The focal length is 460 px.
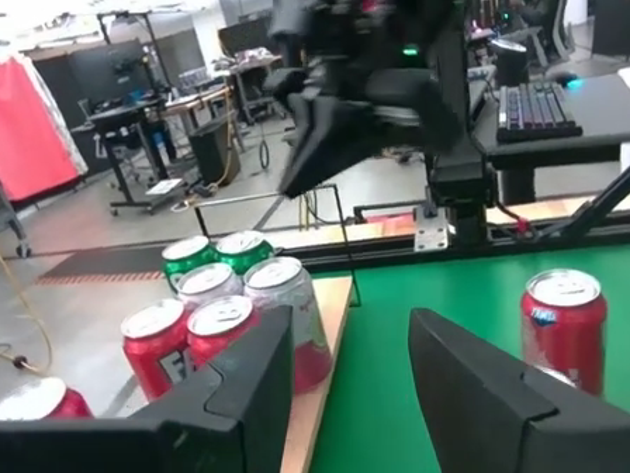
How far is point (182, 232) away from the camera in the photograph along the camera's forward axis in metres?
3.58

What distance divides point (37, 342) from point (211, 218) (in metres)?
1.59

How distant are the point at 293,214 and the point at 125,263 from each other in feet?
4.15

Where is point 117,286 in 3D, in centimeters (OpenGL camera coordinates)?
(-129.1, -32.7, -294.7)

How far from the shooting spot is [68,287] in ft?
10.15

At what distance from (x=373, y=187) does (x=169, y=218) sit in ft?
5.83

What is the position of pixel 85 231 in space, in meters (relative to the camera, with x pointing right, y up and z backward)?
(-2.095, 0.044, -4.110)

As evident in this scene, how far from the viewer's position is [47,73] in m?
4.86

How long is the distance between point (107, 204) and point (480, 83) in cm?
441.9

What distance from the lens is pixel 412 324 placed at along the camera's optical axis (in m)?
0.10

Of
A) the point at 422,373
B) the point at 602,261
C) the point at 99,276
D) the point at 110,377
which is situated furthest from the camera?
the point at 99,276

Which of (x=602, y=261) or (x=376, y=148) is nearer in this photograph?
(x=376, y=148)

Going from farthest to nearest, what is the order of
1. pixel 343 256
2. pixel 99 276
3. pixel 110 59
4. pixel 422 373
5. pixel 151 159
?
pixel 151 159
pixel 110 59
pixel 99 276
pixel 343 256
pixel 422 373

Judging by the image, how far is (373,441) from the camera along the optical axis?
0.43 meters

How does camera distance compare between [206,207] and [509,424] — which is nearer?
[509,424]

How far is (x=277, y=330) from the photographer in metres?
0.09

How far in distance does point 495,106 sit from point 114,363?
196.8cm

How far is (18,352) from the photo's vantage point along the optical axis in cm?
244.7

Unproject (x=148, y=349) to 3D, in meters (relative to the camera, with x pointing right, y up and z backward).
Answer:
(-0.136, -0.092, -0.366)

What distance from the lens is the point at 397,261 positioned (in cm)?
72.5

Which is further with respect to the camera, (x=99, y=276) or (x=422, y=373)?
(x=99, y=276)

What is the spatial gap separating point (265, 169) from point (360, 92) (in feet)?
14.25

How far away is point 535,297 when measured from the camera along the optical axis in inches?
14.71
